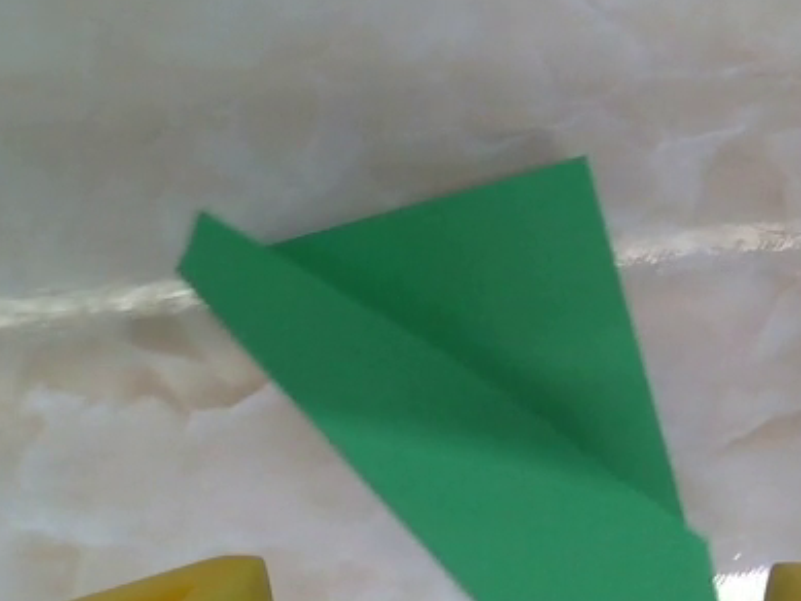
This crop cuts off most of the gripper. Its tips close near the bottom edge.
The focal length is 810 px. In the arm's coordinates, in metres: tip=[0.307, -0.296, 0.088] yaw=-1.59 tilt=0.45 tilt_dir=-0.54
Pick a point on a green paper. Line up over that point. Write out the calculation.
Green paper: pixel (451, 338)
Spot straight below the gripper: (436, 451)
Gap right in the image: about 0.004 m
Gap up in the image: about 0.023 m
Image right, in the arm's axes = (cos(yaw), sin(yaw)) = (cos(-1.59), sin(-1.59)) = (-0.019, -1.000)
Image up, in the arm's axes = (-sin(yaw), cos(yaw)) = (1.000, -0.019)
Move = gap right * image right + gap up * image up = 0.004 * (-0.019, -1.000) + 0.023 * (1.000, -0.019) = (0.023, -0.004) m
Target = tip + move = (0.307, -0.296) + (0.023, -0.004) = (0.330, -0.300) m
Length of the move = sqrt(0.023^2 + (-0.004)^2) = 0.023 m
Lined up already (within 0.02 m)? 0.023 >= 0.02, so no
